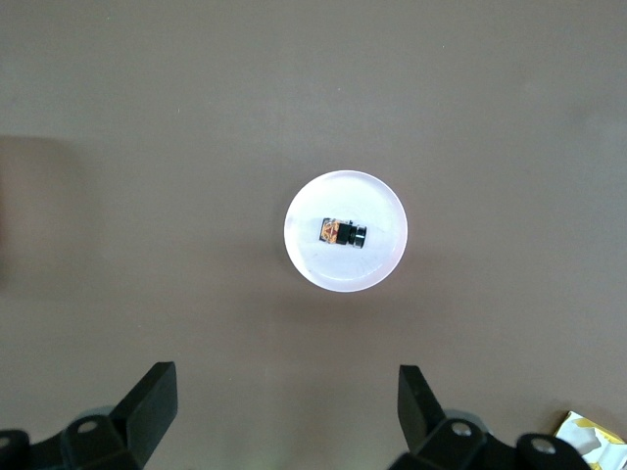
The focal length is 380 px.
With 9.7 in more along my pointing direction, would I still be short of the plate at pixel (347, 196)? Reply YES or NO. YES.
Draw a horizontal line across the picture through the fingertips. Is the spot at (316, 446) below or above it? The spot at (316, 446) appears below the fingertips in the picture.
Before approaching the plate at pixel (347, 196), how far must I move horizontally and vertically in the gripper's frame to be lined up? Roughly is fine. The gripper should go 0.06 m to the right and 0.07 m up.
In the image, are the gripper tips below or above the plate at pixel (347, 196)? The gripper tips appear below the plate at pixel (347, 196) in the image.
